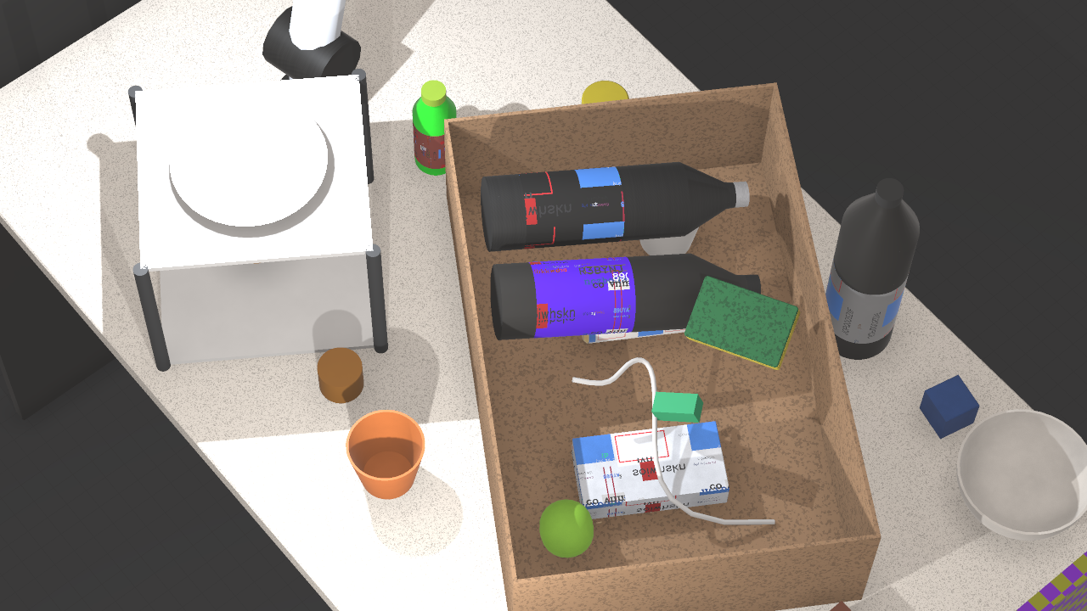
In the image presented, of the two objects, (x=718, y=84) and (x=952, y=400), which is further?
(x=718, y=84)

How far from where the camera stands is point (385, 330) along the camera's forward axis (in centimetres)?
298.7

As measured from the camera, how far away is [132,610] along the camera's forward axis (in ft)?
12.12

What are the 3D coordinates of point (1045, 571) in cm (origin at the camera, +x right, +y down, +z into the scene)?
(57.5, 30.5, 290.2)

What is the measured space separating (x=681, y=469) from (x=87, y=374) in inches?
50.83

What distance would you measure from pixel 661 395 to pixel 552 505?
178 mm

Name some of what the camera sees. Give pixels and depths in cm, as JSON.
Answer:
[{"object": "bowl", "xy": [1023, 474], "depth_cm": 295.8}]

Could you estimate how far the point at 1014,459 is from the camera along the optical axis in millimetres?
2963

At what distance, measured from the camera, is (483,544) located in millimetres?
2907

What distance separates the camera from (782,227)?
307.5 centimetres

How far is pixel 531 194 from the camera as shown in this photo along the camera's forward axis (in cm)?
291.9

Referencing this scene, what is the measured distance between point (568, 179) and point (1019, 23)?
155.2cm

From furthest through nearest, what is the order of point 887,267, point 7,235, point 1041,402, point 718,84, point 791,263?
point 718,84
point 1041,402
point 7,235
point 791,263
point 887,267

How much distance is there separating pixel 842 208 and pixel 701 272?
117.2 centimetres

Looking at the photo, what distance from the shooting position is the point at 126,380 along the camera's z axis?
388.2 cm

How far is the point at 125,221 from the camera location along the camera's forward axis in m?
3.12

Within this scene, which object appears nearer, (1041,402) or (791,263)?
(791,263)

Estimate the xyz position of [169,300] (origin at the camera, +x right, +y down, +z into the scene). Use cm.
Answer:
(-45.0, -0.6, 305.2)
